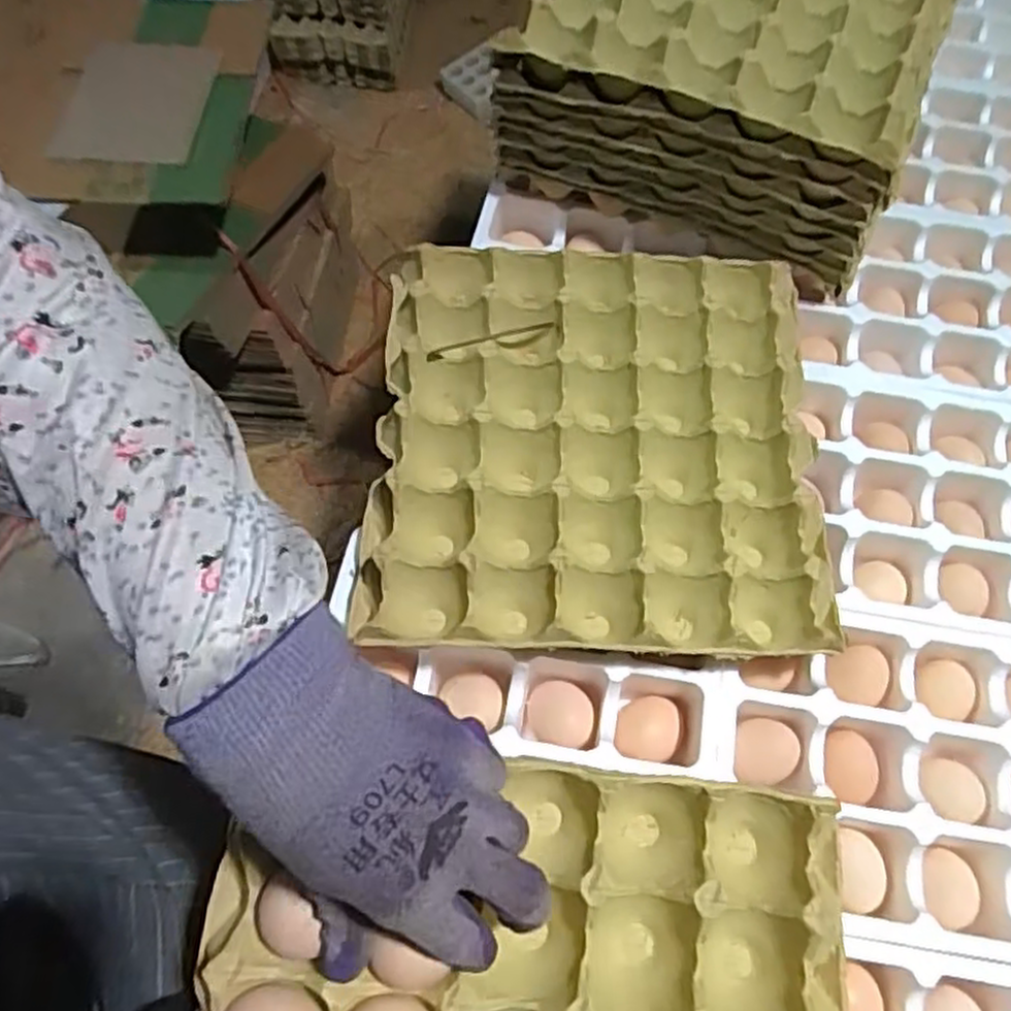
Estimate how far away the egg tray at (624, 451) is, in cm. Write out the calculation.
Edges: (362, 516), (824, 513)
Real size ≈ 31.0 cm
Size in pixels = √((824 − 362)² + (516 − 513)²) = 462 px
Focal length ≈ 750 px
Distance = focal length × real size / size in pixels = 750 × 31.0 / 462 = 50.3 cm
